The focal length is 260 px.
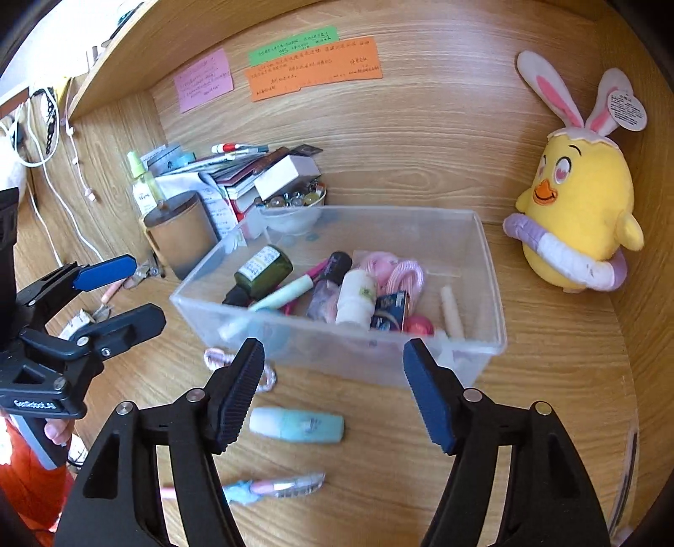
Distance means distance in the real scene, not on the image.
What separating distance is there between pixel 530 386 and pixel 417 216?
19.4 centimetres

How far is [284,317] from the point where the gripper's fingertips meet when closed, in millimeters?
50

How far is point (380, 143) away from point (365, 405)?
0.323 metres

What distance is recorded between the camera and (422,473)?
13.3cm

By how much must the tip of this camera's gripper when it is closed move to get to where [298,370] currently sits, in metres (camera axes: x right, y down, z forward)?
(-0.030, 0.043, 0.089)

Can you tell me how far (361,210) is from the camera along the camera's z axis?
0.868 ft

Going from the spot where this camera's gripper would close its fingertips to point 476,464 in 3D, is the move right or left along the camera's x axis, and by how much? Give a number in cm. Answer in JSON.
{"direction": "right", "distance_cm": 3.5}

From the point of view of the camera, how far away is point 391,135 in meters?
0.311

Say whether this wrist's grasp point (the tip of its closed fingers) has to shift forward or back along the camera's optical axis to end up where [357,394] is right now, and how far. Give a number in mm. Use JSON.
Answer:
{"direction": "forward", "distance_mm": 62}

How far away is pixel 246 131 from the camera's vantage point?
1.242 ft

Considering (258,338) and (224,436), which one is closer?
(224,436)

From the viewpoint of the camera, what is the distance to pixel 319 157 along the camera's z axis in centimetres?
37.0

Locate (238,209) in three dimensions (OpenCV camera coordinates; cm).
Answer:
(-13.8, -10.3, 35.9)

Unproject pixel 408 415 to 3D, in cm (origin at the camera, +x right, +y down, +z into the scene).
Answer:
(5.7, 10.1, 17.0)

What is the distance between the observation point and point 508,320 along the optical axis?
209 millimetres

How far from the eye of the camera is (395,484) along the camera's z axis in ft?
0.430

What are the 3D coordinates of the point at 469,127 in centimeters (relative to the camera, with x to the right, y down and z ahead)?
(17.7, -19.6, 26.0)

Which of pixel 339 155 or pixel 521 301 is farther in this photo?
pixel 339 155

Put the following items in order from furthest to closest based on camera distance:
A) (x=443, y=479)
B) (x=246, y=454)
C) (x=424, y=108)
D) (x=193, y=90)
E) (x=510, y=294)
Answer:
1. (x=193, y=90)
2. (x=424, y=108)
3. (x=510, y=294)
4. (x=246, y=454)
5. (x=443, y=479)

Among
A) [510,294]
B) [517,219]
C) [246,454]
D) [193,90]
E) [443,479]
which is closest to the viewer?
[443,479]

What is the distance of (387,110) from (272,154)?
169mm

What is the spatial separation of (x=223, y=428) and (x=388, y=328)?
137 millimetres

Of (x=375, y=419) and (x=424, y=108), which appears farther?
(x=424, y=108)

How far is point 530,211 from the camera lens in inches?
8.31

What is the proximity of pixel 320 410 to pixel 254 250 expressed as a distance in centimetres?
20.7

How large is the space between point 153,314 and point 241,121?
1.284 feet

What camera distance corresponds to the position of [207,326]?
0.216 meters
